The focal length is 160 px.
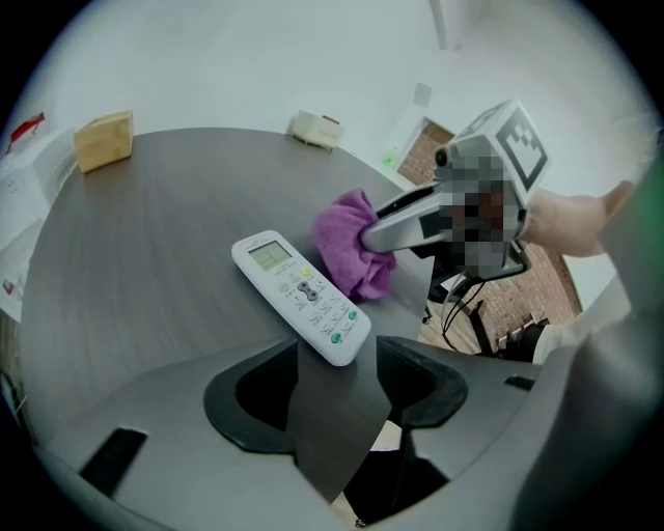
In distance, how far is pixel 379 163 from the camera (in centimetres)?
143.0

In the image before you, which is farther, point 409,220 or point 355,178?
point 355,178

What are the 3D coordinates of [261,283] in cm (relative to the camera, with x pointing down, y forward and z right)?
(1.5, 10.6, -5.2)

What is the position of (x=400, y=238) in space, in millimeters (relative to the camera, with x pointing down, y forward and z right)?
(-20, 116, 52)

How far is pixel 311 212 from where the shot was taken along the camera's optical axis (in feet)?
0.753

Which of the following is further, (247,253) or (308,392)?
(247,253)

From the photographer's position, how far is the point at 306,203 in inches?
9.42

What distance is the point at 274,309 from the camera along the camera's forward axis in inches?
4.55

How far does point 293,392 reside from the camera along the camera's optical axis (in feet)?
0.274

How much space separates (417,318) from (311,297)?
0.472 feet

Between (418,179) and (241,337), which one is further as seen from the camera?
(418,179)

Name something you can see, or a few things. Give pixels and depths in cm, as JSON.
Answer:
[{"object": "remote control", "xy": [300, 296], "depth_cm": 11.1}]

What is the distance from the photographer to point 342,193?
1.101 ft

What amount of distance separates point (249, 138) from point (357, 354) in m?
0.611

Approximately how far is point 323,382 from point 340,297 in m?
0.065

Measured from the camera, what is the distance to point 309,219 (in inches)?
8.43

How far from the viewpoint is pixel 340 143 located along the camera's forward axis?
0.893 meters

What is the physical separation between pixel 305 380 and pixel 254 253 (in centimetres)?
10.2
